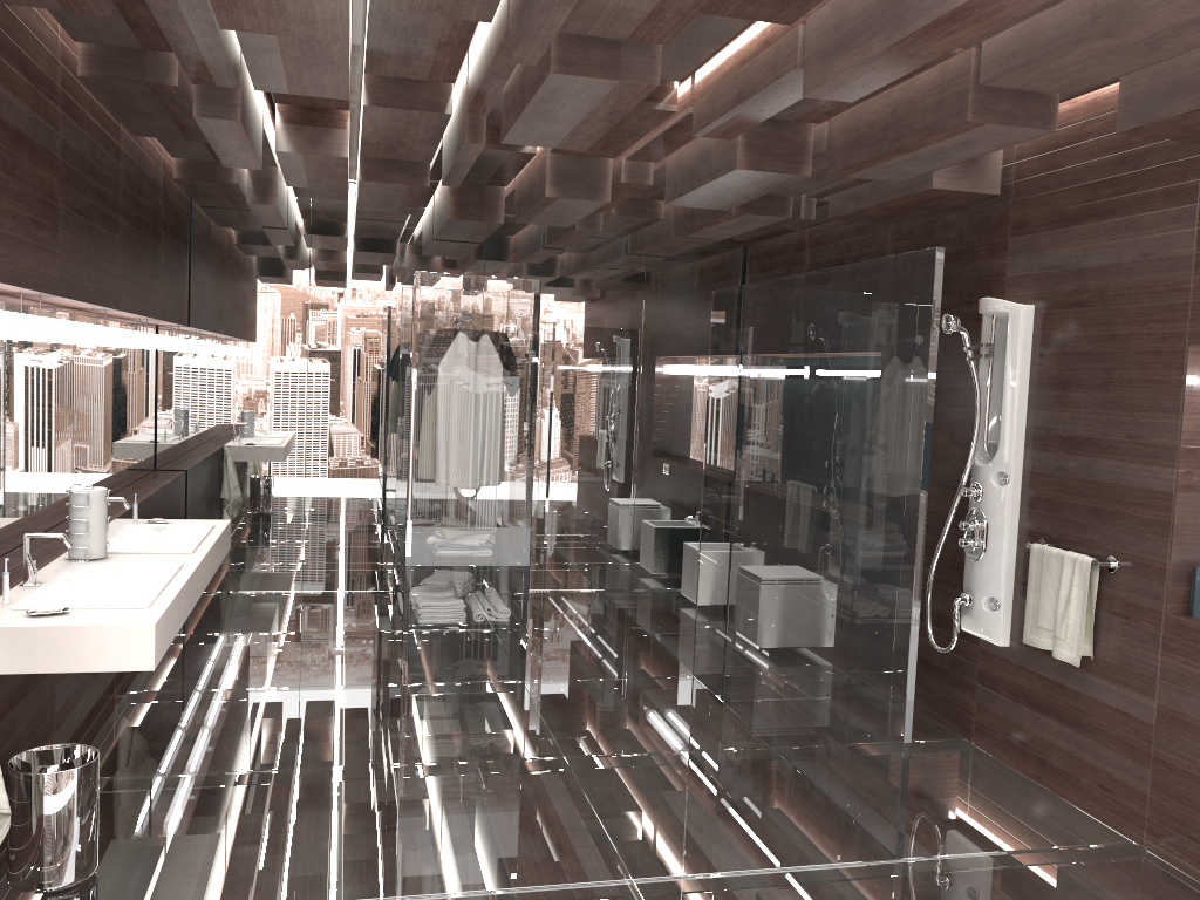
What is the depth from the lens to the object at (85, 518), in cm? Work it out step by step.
Edge pixels: (88, 487), (87, 560)
True size across the view ≈ 25.9 cm
Apparent size = √((88 − 87)² + (560 − 487)²) = 73 px
Focal length ≈ 1040 px
Distance = focal length × true size / apparent size = 1040 × 25.9 / 73 = 369.0 cm
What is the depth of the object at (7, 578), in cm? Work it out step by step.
Edge pixels: (7, 556), (7, 605)
True size across the view ≈ 13.9 cm
Apparent size = 605 − 556 = 49 px
Distance = focal length × true size / apparent size = 1040 × 13.9 / 49 = 295.0 cm
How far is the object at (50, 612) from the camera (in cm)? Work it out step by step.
Edge pixels: (26, 613), (69, 610)
True size across the view ≈ 12.0 cm
Apparent size = √((69 − 26)² + (613 − 610)²) = 43 px
Distance = focal length × true size / apparent size = 1040 × 12.0 / 43 = 290.2 cm
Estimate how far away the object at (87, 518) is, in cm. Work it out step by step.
Edge pixels: (88, 486), (87, 560)
True size across the view ≈ 26.1 cm
Apparent size = √((88 − 87)² + (560 − 486)²) = 74 px
Distance = focal length × true size / apparent size = 1040 × 26.1 / 74 = 366.8 cm
